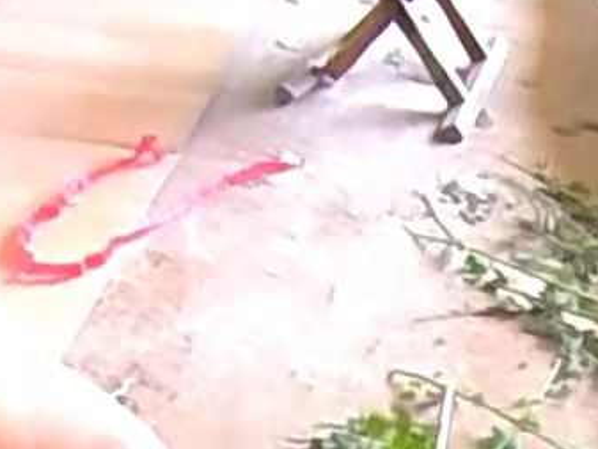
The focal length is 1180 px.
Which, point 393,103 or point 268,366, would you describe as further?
point 393,103

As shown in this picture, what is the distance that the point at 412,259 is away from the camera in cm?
134.8

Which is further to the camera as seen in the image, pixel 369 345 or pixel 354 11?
pixel 354 11

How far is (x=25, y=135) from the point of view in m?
1.63

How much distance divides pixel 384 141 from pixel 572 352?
43.8 cm

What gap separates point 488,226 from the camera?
1393 mm

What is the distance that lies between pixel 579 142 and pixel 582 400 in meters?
0.49

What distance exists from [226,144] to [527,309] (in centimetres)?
46.5

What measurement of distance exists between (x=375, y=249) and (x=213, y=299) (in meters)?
0.20

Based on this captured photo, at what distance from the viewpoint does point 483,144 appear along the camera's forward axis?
152.8 cm

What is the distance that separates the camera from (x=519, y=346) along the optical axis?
1239 mm

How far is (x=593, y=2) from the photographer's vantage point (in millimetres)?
1716

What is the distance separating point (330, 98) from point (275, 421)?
0.62m

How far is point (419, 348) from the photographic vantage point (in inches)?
47.88

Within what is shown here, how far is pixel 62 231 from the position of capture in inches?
55.89

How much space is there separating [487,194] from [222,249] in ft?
1.11

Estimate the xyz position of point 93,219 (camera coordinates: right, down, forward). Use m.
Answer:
(-0.240, -0.007, 1.406)

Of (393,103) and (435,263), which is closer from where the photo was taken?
(435,263)

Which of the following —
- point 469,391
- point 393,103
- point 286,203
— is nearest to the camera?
point 469,391

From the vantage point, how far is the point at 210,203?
4.641ft

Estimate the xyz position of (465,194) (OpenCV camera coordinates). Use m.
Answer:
(0.208, -0.038, 1.454)

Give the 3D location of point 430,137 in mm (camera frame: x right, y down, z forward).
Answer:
(176, -116, 1564)

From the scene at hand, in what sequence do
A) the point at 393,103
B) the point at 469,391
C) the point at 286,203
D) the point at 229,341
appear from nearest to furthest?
1. the point at 469,391
2. the point at 229,341
3. the point at 286,203
4. the point at 393,103
